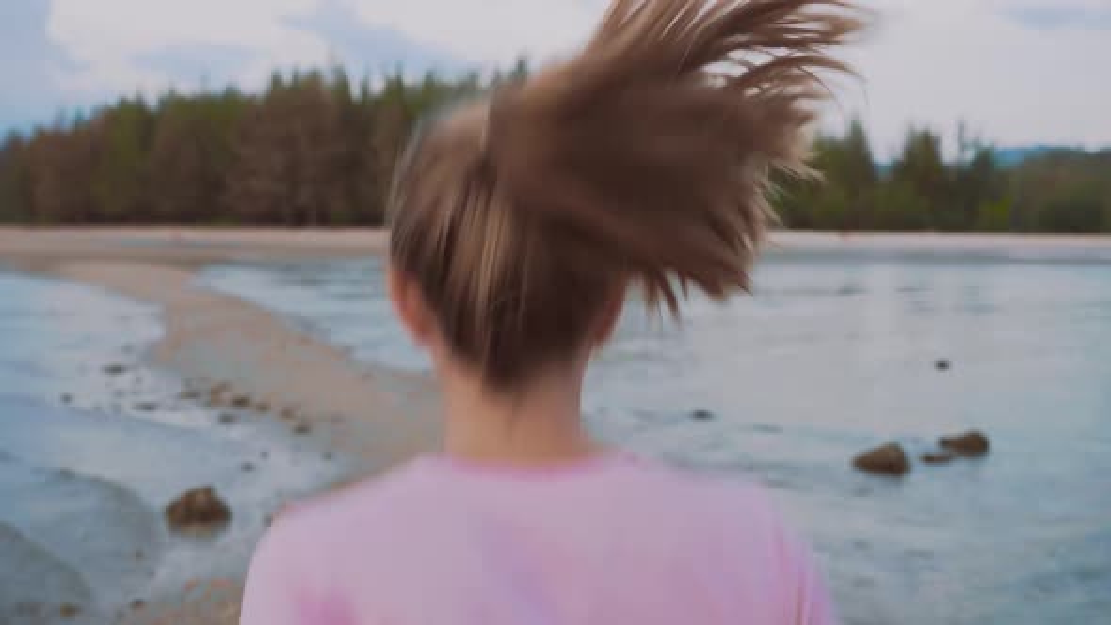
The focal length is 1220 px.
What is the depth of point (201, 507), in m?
4.918
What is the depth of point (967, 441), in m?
6.691
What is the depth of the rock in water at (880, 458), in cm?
612.1
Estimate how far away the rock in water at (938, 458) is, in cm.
644.7
